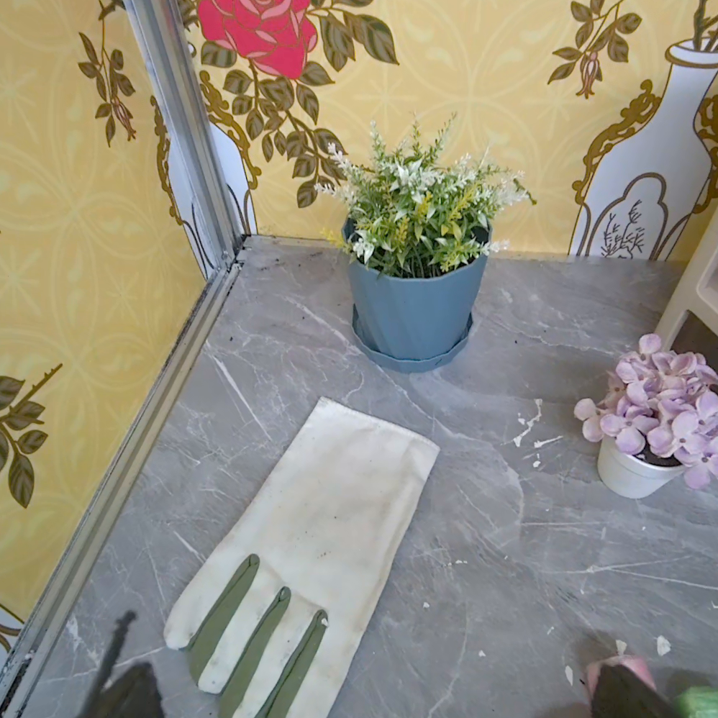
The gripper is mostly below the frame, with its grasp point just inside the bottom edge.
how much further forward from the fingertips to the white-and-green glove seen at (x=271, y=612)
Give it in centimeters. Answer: The white-and-green glove seen at (x=271, y=612): 19.8 cm.
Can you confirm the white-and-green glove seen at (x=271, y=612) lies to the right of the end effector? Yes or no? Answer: No.
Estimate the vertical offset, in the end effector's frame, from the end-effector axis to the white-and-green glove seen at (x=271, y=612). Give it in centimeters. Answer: Move 19.6 cm down.
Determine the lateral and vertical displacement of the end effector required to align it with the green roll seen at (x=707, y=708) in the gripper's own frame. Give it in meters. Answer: It's 0.205 m right and 0.192 m down in the gripper's frame.
